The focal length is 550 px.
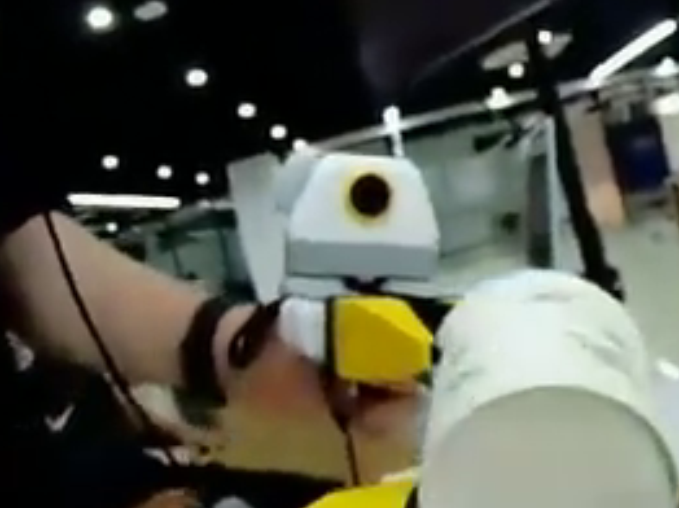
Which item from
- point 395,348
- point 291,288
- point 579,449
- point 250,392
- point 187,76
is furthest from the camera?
point 187,76

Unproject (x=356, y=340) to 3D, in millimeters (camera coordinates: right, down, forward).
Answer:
(6, 33, 208)

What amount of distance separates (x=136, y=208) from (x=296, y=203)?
683.9 centimetres

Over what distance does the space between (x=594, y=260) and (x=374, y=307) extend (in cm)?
69.4

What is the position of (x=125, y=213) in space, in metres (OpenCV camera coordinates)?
(-2.777, -0.473, 6.617)

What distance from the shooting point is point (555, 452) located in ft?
0.29

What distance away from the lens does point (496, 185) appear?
6.21m

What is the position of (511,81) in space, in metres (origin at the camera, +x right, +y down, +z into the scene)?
(1.975, -2.084, 6.117)

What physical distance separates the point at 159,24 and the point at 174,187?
10.115 feet

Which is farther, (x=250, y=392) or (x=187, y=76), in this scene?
(x=187, y=76)

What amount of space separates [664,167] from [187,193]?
558.8cm

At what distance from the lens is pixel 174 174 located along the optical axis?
21.831 ft

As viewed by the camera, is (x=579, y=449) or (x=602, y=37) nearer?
(x=579, y=449)

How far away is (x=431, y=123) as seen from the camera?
6.35 meters

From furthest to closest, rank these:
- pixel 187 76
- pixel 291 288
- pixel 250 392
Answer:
pixel 187 76 > pixel 250 392 > pixel 291 288

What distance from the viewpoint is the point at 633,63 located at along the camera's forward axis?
5.24 metres

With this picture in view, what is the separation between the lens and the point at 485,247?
619.8 centimetres

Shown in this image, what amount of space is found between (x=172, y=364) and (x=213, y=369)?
0.168 ft

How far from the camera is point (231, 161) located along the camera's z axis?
6589mm

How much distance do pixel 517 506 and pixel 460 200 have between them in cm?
639.1

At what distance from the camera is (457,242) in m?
6.30

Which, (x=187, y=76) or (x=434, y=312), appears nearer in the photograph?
(x=434, y=312)

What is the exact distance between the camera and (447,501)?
0.10 m
